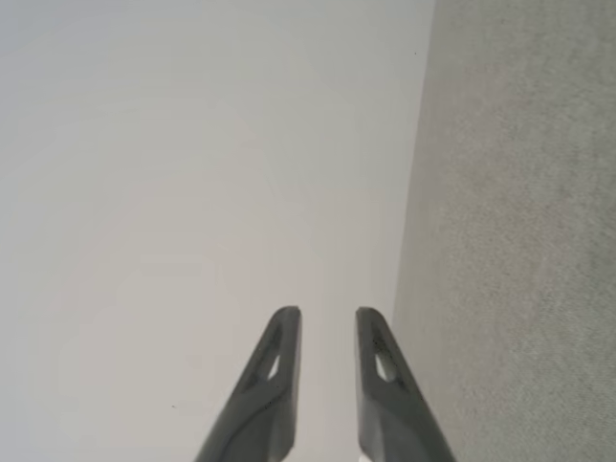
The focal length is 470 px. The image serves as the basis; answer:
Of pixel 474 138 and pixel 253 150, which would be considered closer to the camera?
pixel 474 138

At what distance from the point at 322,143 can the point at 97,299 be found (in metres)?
0.384

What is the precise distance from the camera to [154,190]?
637 millimetres

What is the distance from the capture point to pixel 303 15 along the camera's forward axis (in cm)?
56.4

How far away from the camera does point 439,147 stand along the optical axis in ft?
1.081

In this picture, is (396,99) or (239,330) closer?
(396,99)

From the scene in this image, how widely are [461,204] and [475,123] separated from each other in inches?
1.88

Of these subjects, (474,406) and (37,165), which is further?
(37,165)

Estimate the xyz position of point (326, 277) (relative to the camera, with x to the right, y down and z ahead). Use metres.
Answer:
(0.028, 0.071, 0.713)

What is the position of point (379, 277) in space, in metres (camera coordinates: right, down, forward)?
(0.111, 0.072, 0.725)

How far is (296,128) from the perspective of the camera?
24.36 inches

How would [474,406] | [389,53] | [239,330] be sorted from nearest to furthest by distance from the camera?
[474,406]
[389,53]
[239,330]

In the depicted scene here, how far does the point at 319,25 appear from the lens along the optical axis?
1.867 ft

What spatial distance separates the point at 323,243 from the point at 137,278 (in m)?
0.273

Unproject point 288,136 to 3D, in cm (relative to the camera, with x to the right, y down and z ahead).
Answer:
(-2.5, -12.1, 62.3)

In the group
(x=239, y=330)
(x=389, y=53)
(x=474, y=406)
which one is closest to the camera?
(x=474, y=406)

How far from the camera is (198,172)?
0.633m

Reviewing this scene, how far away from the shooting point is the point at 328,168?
2.115 ft

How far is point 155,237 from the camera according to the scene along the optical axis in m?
0.662

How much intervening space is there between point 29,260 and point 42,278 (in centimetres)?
2.9

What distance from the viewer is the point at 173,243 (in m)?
0.668

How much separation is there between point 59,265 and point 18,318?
9.5cm

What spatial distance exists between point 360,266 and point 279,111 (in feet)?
0.835
